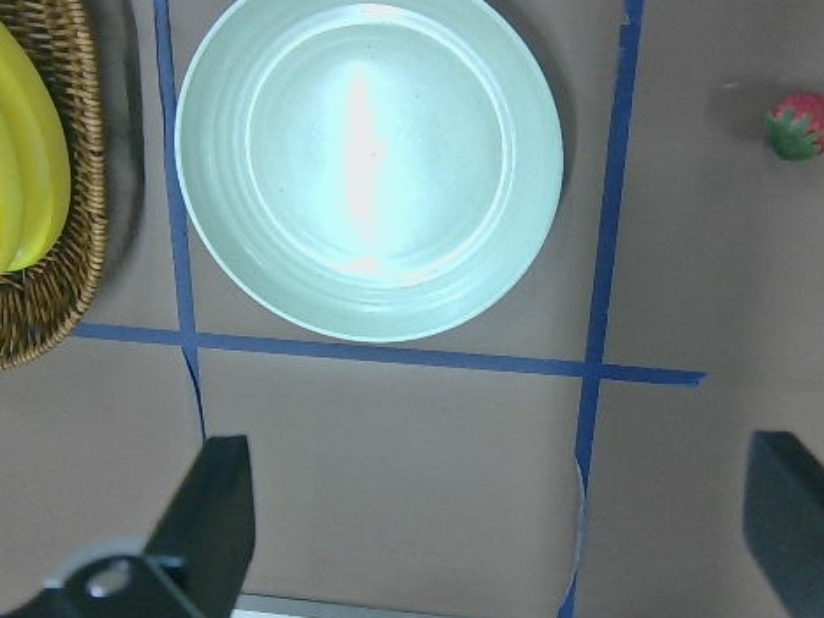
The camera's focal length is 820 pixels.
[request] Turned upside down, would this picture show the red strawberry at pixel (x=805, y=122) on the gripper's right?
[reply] no
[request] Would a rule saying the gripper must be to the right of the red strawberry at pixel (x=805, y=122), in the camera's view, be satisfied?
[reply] no
